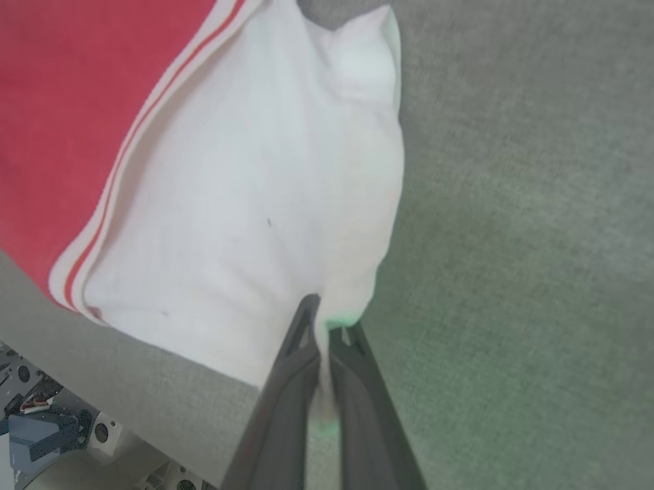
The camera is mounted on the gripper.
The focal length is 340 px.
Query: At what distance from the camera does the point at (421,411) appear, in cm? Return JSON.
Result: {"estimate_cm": 13.1}
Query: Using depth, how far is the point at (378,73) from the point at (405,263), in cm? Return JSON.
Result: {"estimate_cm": 6.7}
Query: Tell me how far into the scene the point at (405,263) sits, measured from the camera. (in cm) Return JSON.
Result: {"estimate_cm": 12.7}
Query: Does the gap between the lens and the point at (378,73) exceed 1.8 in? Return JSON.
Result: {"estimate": true}
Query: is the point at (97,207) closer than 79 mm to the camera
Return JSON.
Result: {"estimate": false}
